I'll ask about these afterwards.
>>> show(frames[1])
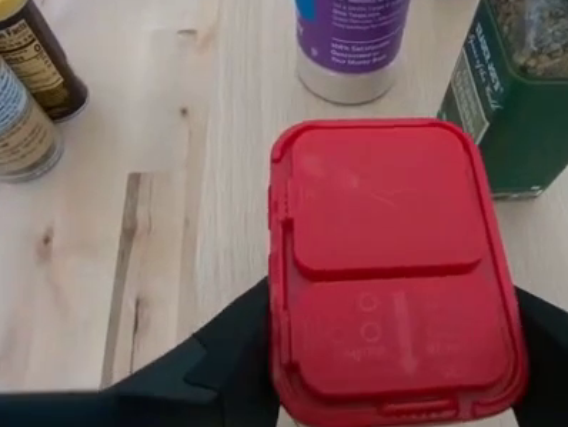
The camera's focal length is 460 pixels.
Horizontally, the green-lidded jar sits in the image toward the right.
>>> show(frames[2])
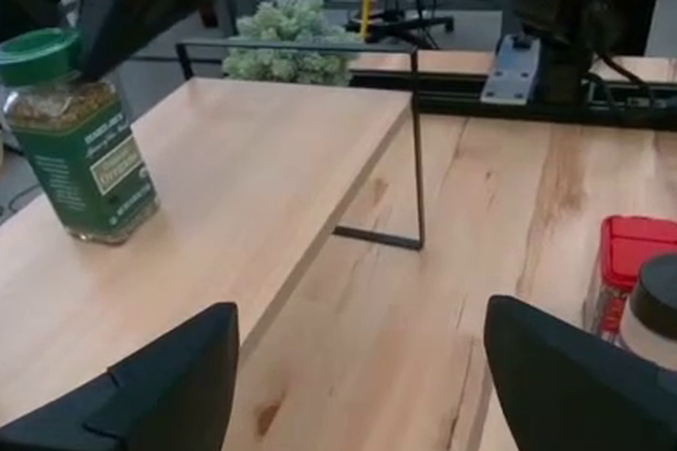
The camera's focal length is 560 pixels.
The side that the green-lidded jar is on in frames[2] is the left.
